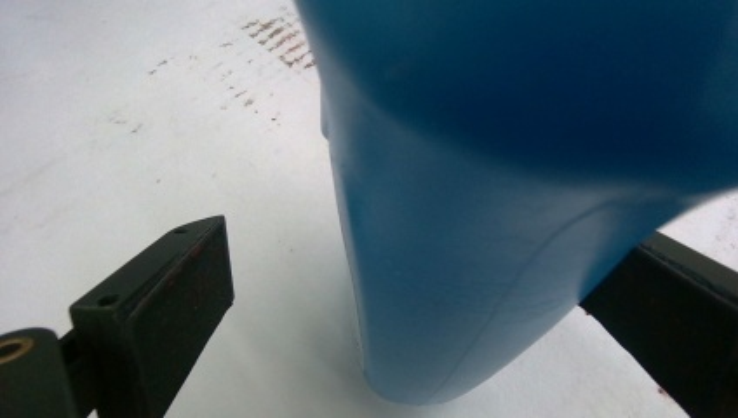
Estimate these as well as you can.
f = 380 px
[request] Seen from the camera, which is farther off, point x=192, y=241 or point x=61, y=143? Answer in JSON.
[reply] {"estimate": "point x=61, y=143"}
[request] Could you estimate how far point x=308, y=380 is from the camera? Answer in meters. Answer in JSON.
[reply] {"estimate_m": 0.157}
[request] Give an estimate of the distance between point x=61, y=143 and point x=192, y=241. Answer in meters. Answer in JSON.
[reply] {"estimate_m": 0.211}
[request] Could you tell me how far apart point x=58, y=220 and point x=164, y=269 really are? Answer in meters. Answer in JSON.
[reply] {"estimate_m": 0.180}
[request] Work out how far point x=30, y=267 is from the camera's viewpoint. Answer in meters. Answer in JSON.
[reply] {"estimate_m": 0.183}
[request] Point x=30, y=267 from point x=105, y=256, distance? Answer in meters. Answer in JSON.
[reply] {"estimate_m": 0.035}
